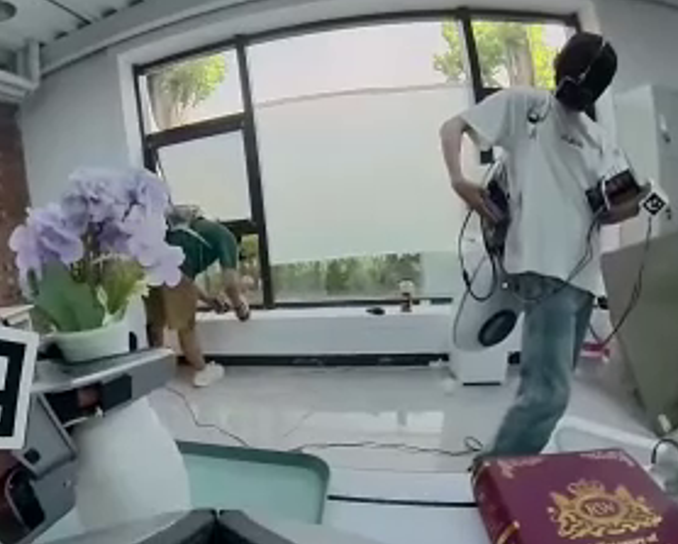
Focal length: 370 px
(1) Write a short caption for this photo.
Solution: Two people are busy in a bright room beyond a table with flowers and a book.
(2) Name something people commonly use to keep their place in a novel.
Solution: A bookmark
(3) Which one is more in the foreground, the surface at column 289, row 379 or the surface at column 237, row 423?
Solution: The surface at column 237, row 423
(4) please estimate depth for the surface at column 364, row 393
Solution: 2.25 m
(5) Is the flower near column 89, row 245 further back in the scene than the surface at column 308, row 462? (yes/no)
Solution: No
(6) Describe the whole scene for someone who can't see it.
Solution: A bright room with a wide window and a shiny pale floor is seen through a wide-angle camera. A person in a white T-shirt and jeans stands on the right wearing dark headgear and holding equipment with cables, while another in a green top bends over near the window. In the foreground are purple flowers, a mint green tray-like object and a dark red book with gold decoration.
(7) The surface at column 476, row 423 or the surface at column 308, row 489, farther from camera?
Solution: The surface at column 476, row 423
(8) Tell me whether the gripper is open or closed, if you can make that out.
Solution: It's hard to tell, because the gripper's jaws aren't clearly visible in this view.
